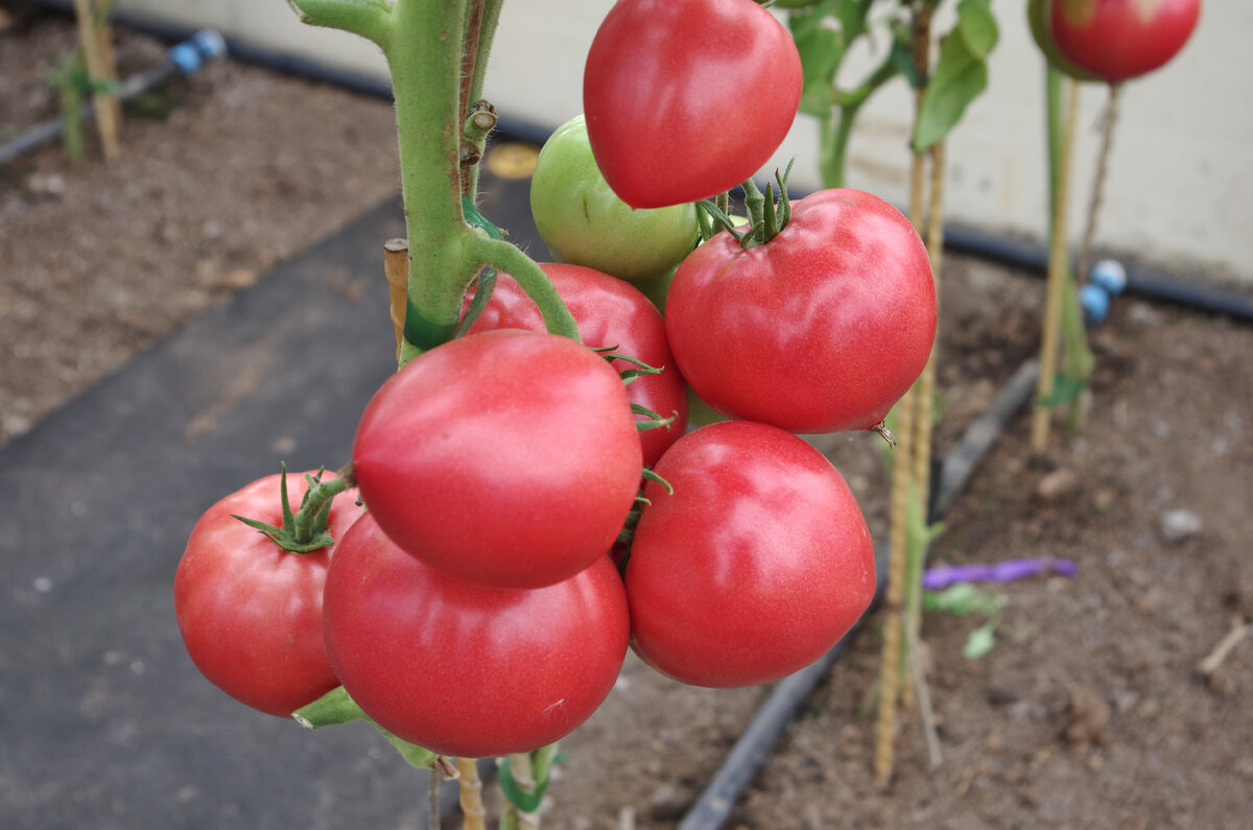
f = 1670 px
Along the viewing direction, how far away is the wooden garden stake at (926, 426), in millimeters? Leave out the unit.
989
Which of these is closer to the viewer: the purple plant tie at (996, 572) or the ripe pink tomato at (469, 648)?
ripe pink tomato
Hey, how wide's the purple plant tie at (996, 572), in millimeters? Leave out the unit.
14
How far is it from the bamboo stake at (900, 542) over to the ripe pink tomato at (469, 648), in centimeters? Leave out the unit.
47.0
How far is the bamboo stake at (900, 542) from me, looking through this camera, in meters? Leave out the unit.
0.988
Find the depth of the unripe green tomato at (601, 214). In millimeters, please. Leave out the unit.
634
